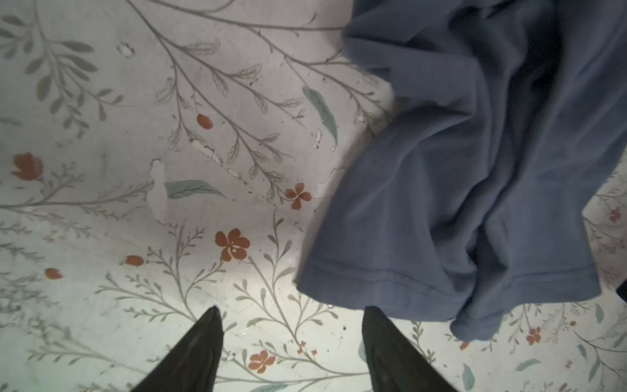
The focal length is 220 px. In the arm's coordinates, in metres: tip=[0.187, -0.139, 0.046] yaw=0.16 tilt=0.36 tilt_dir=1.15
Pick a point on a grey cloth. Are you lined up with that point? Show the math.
Grey cloth: pixel (451, 234)
Spot straight below the gripper: (281, 272)
Gap right in the picture ≈ 0.099 m
Gap up in the picture ≈ 0.023 m
Picture right, in the arm's axes = (cos(yaw), sin(yaw)) = (cos(0.16), sin(0.16)) = (0.987, 0.159)
Picture up, in the arm's axes = (-sin(yaw), cos(yaw)) = (-0.159, 0.987)
Move = gap right × picture right + gap up × picture up = 0.099 × (0.987, 0.159) + 0.023 × (-0.159, 0.987) = (0.094, 0.038) m
New position = tip + move = (0.187, -0.139) + (0.094, 0.038) = (0.281, -0.101) m
Distance to move = √(0.094² + 0.038²) = 0.101 m
Lined up (within 0.02 m)? 0.101 ≥ 0.02, so no
